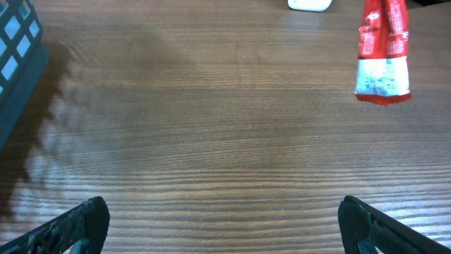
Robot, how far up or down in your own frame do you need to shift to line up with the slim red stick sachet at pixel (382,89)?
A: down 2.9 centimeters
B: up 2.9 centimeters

B

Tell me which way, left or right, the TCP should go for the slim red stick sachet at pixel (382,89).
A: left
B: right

B

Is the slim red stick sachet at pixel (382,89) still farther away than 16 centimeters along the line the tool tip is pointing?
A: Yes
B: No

B

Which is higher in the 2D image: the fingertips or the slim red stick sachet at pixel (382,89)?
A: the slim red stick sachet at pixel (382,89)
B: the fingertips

A

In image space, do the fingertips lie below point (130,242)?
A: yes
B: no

B

